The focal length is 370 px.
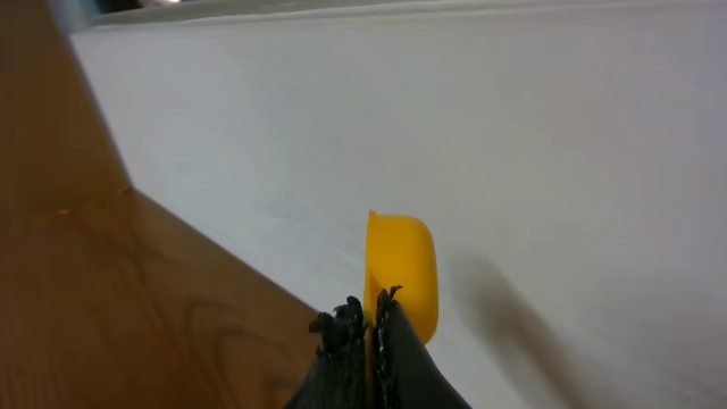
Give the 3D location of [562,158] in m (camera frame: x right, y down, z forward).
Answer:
(0.112, -0.024, 0.202)

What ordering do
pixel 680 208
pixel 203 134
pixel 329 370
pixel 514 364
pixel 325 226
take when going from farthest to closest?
pixel 203 134 > pixel 325 226 > pixel 514 364 > pixel 680 208 > pixel 329 370

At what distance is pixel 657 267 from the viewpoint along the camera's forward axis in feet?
0.632

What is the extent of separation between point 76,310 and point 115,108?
1.370 ft

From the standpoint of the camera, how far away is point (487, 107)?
21.8cm

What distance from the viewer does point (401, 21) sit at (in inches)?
9.22

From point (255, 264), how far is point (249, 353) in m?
0.162

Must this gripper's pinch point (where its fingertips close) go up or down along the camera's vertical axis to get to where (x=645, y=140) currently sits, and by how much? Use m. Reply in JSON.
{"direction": "up", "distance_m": 0.064}

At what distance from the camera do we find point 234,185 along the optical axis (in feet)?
1.675

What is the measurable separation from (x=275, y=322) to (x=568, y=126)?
16.43 inches

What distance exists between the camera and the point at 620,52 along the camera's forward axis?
0.166m

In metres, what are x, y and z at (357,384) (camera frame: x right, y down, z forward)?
(0.000, 0.031, 0.062)

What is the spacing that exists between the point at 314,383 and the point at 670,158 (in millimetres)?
193

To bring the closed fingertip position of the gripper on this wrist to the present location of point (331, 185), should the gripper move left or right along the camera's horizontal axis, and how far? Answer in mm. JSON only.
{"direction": "left", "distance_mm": 28}

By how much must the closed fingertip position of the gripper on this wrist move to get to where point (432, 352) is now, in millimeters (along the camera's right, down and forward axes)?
(71, 113, 266)

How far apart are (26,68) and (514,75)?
0.930 m

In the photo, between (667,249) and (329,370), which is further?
(667,249)

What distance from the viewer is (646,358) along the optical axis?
8.57 inches

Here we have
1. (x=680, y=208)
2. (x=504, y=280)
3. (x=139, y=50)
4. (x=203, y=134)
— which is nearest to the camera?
(x=680, y=208)

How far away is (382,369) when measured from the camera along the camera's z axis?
0.217ft

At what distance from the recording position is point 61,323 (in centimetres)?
51.8

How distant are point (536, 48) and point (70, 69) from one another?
93.4 cm

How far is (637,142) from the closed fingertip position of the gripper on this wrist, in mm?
168

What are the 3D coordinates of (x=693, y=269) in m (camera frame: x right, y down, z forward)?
(0.166, 0.034, 0.182)

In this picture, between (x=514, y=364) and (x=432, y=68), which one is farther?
(x=514, y=364)

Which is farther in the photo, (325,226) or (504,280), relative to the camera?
(325,226)

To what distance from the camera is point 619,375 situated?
0.235 meters
